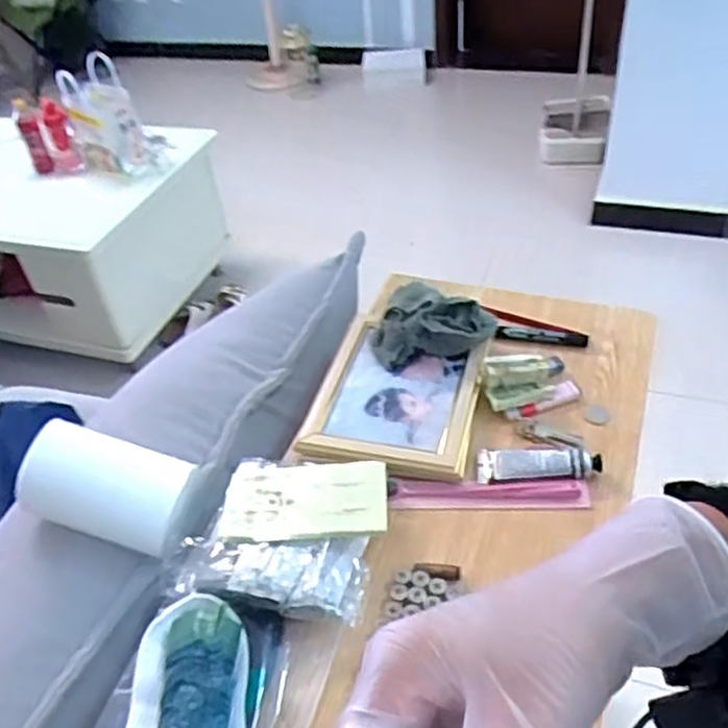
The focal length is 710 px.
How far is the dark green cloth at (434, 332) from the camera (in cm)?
74.7
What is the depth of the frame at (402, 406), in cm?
72.5
